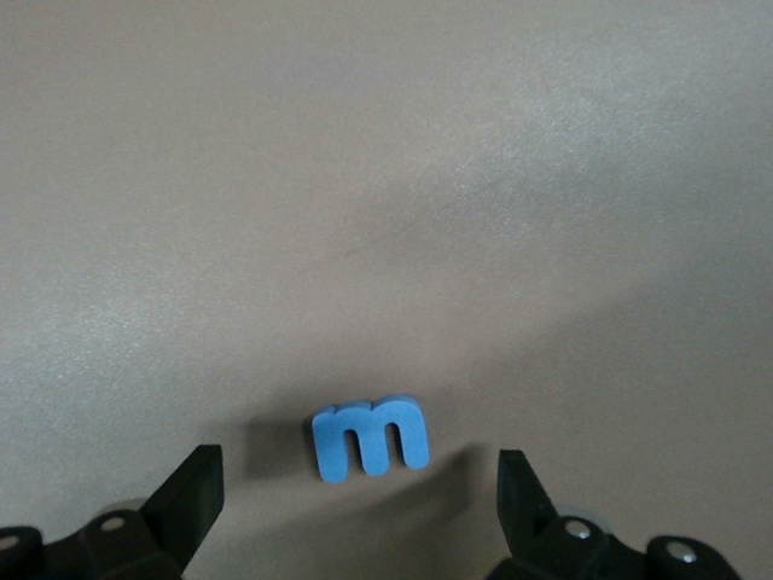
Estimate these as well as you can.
> Report fingertip-to-blue letter range. Reply in plain English.
The blue letter lies roughly 2.6 cm from the fingertips.
